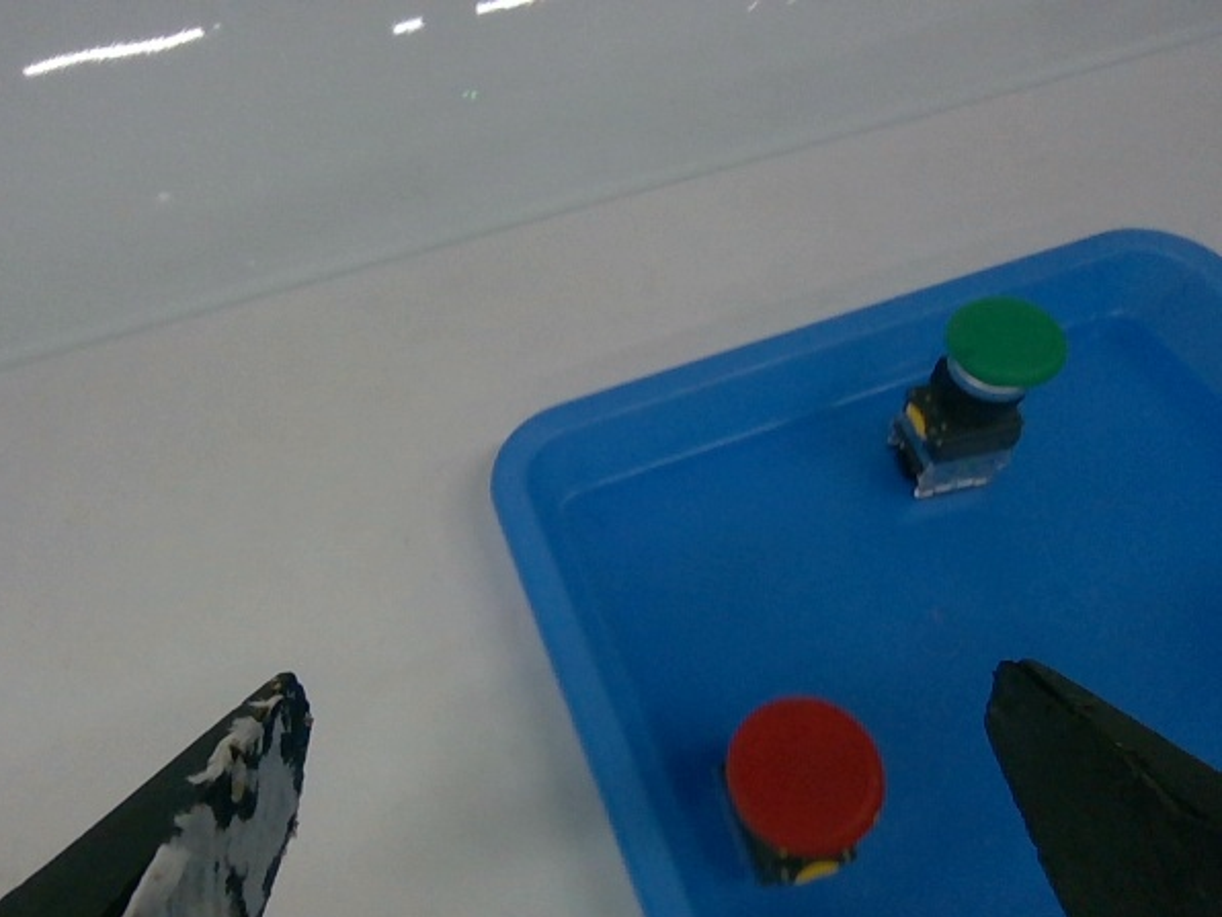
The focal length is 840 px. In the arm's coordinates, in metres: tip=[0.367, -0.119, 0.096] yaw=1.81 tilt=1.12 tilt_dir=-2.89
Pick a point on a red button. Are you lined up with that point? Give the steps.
Red button: pixel (806, 780)
Spot straight below the gripper: (650, 912)
Offset right in the picture ~ 0.039 m
Offset up in the picture ~ 0.022 m
Picture right, in the arm's axes = (cos(yaw), sin(yaw)) = (cos(1.81), sin(1.81)) = (-0.237, 0.972)
Picture up, in the arm's axes = (-sin(yaw), cos(yaw)) = (-0.972, -0.237)
Move = offset right * picture right + offset up * picture up = 0.039 * (-0.237, 0.972) + 0.022 * (-0.972, -0.237) = (-0.031, 0.033) m
Goal = tip + move = (0.367, -0.119) + (-0.031, 0.033) = (0.336, -0.086) m
Length of the move = sqrt((-0.031)**2 + 0.033**2) = 0.045 m
Lined up (within 0.02 m)? 0.045 >= 0.02, so no
